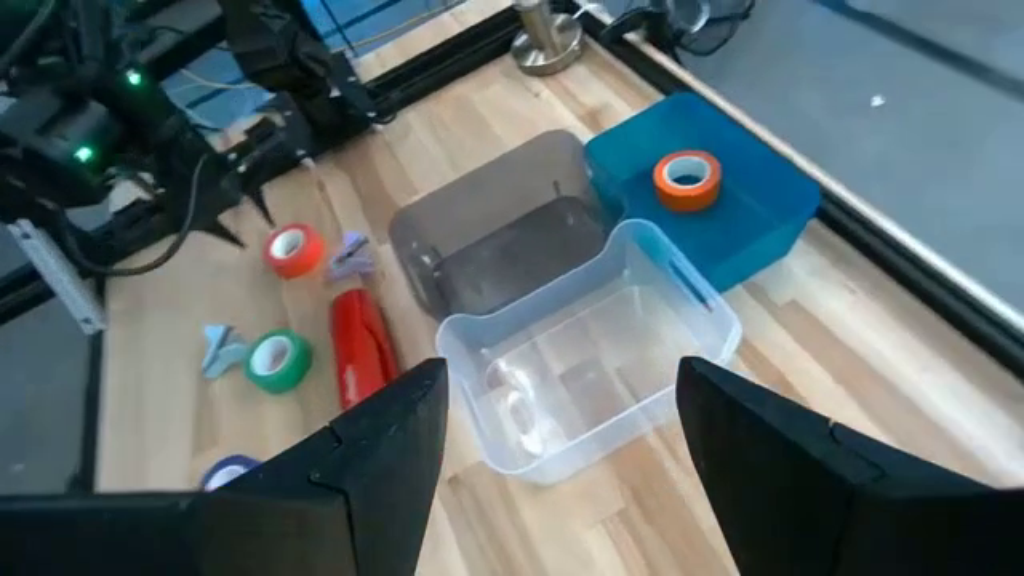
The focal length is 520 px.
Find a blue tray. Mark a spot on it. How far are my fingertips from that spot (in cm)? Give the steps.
Where the fingertips would meet: pixel (571, 375), depth ≈ 10.9 cm
Blue tray: pixel (773, 192), depth ≈ 45.4 cm
Ahead = object depth - fingertip depth = 45.4 - 10.9 = 34.5 cm
Right of the fingertips ≈ 21.2 cm
Down from the fingertips ≈ -10.2 cm
Total distance = sqrt(ahead^2 + right^2 + down^2) = sqrt(34.5^2 + 21.2^2 + (-10.2)^2) = 41.8 cm
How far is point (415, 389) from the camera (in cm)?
8.8
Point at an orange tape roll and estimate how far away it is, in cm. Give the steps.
Position in the image: (692, 165)
Edge pixels: (655, 180), (720, 180)
Span in pixels = 720 - 655 = 65 px
Real span ≈ 6.1 cm
Distance from the camera = focal length * real span / span in pixels = 520 * 6.1 / 65 = 48.8 cm
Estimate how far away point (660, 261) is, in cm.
43.5
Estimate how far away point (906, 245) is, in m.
0.418
